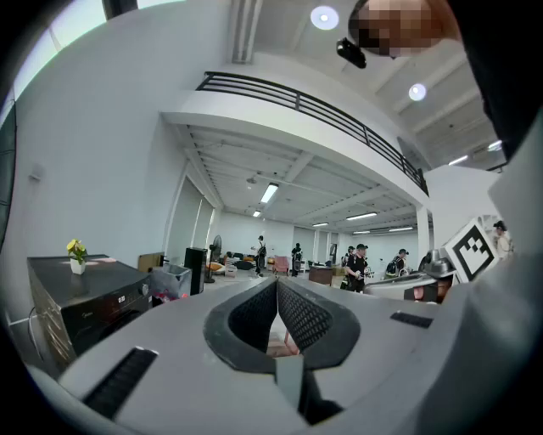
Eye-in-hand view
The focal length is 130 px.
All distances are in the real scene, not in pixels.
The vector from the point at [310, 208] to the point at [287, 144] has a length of three hundred forty centimetres.
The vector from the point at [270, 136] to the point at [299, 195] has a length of two hundred forty-seven centimetres.
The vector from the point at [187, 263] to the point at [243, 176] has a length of two hundred forty-one centimetres.
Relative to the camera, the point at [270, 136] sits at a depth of one hundred thirty-eight centimetres.
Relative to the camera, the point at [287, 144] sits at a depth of one hundred forty-seven centimetres.
